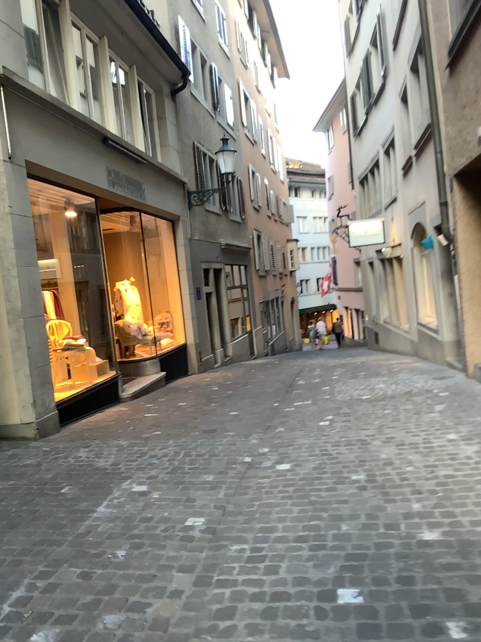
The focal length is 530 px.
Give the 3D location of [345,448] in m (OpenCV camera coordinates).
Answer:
(0.85, 1.08, 4.25)

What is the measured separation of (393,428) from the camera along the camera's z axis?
15.1ft

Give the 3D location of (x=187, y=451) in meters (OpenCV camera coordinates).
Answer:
(-0.45, 1.19, 4.61)

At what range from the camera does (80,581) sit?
2.53m

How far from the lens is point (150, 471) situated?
13.4ft

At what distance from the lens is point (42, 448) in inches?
192

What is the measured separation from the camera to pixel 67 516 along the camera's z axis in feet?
10.8

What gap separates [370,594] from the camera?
86.6 inches

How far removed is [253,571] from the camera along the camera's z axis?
249cm

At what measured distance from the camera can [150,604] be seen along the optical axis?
7.59ft

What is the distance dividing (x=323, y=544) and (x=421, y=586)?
1.90 ft

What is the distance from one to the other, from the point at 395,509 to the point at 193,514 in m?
1.19

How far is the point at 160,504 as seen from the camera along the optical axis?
3.42 m

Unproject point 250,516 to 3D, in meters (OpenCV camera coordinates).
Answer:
(0.07, 1.19, 3.13)
